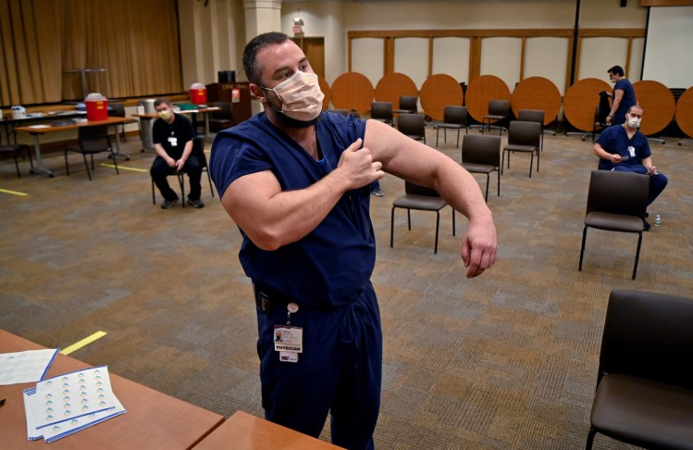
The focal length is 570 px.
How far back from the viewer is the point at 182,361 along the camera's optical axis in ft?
10.7

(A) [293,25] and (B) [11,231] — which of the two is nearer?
(B) [11,231]

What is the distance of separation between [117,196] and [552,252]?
510cm

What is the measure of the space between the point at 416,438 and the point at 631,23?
459 inches

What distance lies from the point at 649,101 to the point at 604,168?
5971 millimetres

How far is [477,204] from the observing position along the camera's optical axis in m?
1.53

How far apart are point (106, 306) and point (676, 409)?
3.47 meters

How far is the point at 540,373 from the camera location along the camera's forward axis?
3.11 metres

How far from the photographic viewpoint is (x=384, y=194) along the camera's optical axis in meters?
7.06

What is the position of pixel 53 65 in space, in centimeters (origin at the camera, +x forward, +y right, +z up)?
(1027, -531, 289)

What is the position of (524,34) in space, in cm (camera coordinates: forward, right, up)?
(1248, 391, 418)

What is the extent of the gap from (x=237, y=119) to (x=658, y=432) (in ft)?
33.8

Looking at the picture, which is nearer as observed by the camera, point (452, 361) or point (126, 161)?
point (452, 361)

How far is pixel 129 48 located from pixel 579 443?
457 inches

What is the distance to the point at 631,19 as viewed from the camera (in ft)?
37.8

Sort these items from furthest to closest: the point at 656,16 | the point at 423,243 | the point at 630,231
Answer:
the point at 656,16, the point at 423,243, the point at 630,231

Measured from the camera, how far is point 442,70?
44.4 feet

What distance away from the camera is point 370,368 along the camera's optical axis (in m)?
1.72

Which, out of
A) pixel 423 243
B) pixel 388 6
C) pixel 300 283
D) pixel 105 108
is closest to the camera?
pixel 300 283

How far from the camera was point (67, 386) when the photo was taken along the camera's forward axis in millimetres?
1668

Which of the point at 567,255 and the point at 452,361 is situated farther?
the point at 567,255

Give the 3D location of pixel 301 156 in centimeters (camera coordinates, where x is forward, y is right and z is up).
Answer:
(153, -12, 19)

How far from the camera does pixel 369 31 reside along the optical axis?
46.5ft
